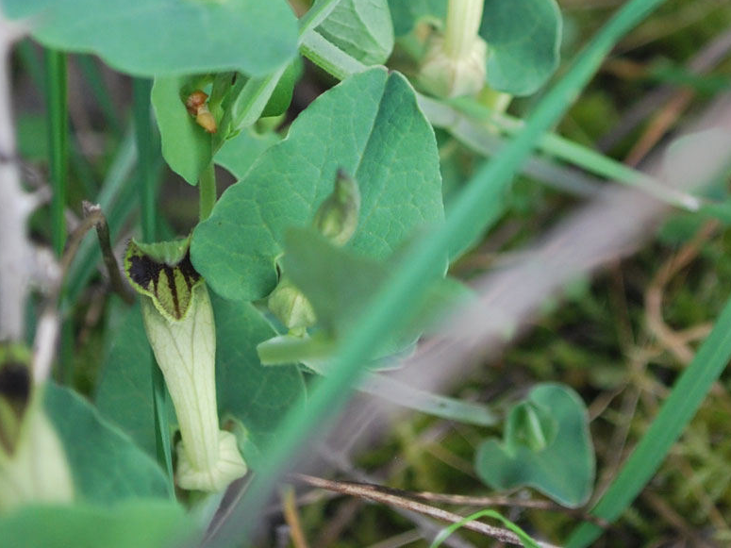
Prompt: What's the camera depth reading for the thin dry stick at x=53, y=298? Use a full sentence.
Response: From where the picture was taken, the thin dry stick at x=53, y=298 is about 164 mm away.

